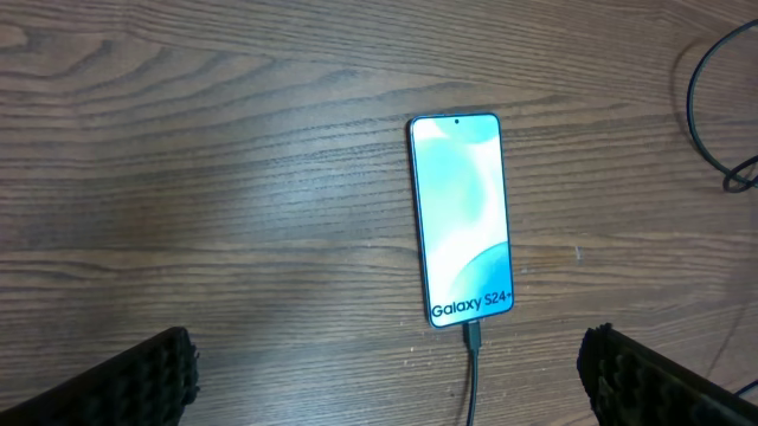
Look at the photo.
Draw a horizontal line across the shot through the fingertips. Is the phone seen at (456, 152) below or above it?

above

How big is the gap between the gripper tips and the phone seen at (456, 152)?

roughly 21.1 cm

